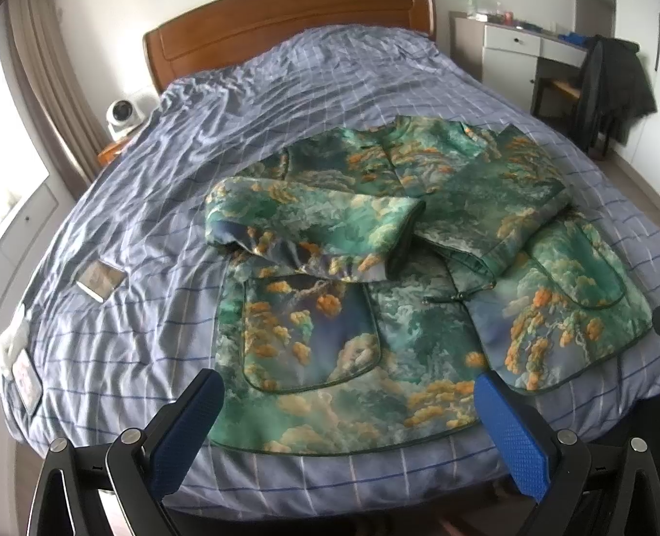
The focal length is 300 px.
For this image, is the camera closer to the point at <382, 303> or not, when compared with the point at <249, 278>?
yep
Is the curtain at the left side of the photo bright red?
No, the curtain is a beige-brown colour.
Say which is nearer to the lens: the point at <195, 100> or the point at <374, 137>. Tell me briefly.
The point at <374, 137>, I think.
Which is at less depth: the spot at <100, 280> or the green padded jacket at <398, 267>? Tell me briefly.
Going with the green padded jacket.
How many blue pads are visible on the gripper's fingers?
Two
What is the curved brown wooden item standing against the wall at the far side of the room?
A headboard
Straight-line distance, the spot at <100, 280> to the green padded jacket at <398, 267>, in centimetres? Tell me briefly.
Around 52.3 cm.
